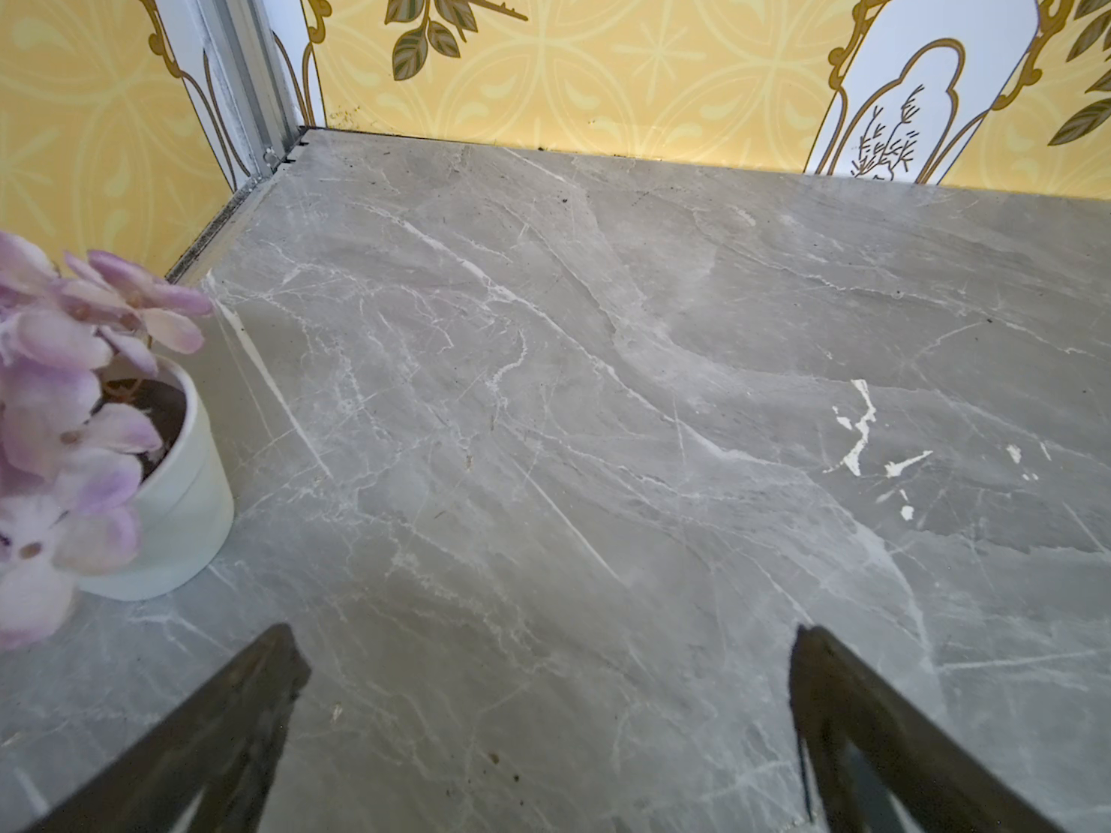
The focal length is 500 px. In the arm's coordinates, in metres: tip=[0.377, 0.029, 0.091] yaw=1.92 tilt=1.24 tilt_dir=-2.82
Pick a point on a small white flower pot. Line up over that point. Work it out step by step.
Small white flower pot: pixel (181, 503)
Spot straight below the gripper: (524, 745)
Gap right in the image ≈ -0.111 m
Gap up in the image ≈ 0.053 m
Image right, in the arm's axes = (cos(yaw), sin(yaw)) = (cos(1.92), sin(1.92)) = (-0.342, 0.940)
Image up, in the arm's axes = (-sin(yaw), cos(yaw)) = (-0.940, -0.342)
Move = gap right · image right + gap up · image up = -0.111 · (-0.342, 0.940) + 0.053 · (-0.940, -0.342) = (-0.012, -0.122) m
Goal = tip + move = (0.377, 0.029) + (-0.012, -0.122) = (0.365, -0.093) m
Distance to move = √((-0.012)² + (-0.122)²) = 0.123 m
Lined up to begin with (within 0.02 m)? 0.123 ≥ 0.02, so no
